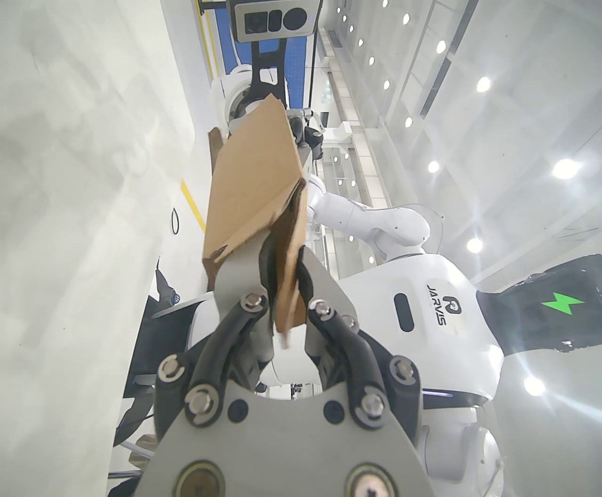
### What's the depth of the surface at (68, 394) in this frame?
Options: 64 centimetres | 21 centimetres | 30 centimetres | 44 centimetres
21 centimetres

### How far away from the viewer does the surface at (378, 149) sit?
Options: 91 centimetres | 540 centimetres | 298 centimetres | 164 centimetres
540 centimetres

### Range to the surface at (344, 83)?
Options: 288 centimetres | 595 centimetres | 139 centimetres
595 centimetres

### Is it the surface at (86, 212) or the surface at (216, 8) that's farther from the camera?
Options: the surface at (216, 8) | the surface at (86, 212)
the surface at (216, 8)

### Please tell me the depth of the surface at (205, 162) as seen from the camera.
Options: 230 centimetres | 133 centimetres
230 centimetres

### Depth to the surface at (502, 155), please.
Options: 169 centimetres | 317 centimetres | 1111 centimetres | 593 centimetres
317 centimetres

